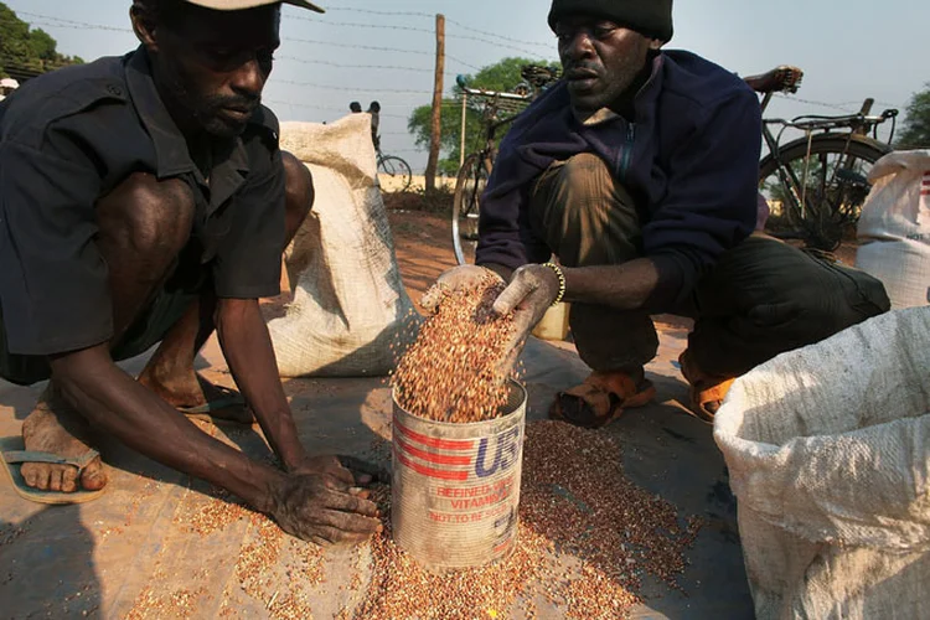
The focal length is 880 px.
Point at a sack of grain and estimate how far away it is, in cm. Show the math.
Pixel: (340, 261)
Edge pixels: (340, 119), (342, 375)
Apparent size = sqrt((342 - 340)^2 + (375 - 119)^2) = 256 px
True size: about 50.7 cm
Distance from the camera = focal length * true size / apparent size = 880 * 50.7 / 256 = 174.3 cm
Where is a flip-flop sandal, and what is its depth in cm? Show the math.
Pixel: (600, 399)
Edge pixels: (549, 413), (654, 386)
Apparent size = sqrt((654 - 549)^2 + (413 - 386)^2) = 108 px
True size: about 19.5 cm
Distance from the camera = focal length * true size / apparent size = 880 * 19.5 / 108 = 158.9 cm
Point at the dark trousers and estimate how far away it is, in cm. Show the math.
Pixel: (722, 300)
Edge pixels: (533, 228), (885, 310)
Apparent size = sqrt((885 - 533)^2 + (310 - 228)^2) = 361 px
True size: about 60.9 cm
Distance from the camera = focal length * true size / apparent size = 880 * 60.9 / 361 = 148.5 cm
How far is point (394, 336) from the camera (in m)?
1.760
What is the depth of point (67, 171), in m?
1.104
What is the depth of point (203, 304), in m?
1.463
